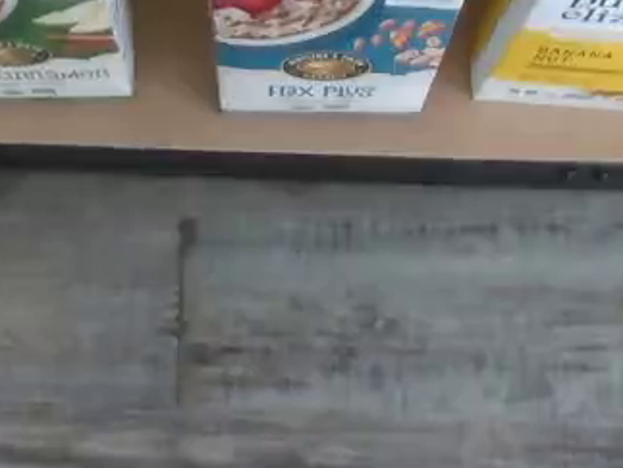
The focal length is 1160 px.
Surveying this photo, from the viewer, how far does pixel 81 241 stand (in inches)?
31.78

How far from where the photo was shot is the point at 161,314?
79.8cm

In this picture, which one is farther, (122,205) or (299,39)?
(122,205)

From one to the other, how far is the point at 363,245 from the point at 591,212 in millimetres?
157

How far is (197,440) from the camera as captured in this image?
0.781 metres

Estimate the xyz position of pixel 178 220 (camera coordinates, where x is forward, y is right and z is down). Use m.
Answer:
(0.812, -0.093, -0.010)

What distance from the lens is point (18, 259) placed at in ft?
2.636

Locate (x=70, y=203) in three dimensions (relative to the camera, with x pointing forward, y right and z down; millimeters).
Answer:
(813, -169, -22)

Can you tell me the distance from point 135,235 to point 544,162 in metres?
0.278

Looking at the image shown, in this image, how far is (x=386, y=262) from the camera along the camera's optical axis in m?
0.811

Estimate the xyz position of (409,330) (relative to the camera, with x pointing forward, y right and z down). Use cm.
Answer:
(80.2, 6.8, 6.6)

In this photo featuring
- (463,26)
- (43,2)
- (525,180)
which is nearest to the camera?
(43,2)

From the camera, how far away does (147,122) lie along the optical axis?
2.440 feet

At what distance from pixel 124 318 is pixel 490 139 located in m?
0.272

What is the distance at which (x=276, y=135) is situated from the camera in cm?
74.7

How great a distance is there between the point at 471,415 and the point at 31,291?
1.033 ft

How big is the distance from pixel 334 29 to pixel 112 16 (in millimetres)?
119

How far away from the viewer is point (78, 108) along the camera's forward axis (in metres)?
0.742

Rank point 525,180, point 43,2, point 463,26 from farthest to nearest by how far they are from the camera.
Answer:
point 525,180, point 463,26, point 43,2

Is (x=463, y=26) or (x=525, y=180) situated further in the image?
(x=525, y=180)

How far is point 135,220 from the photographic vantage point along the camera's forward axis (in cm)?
81.1

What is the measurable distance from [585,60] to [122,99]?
28.1 cm
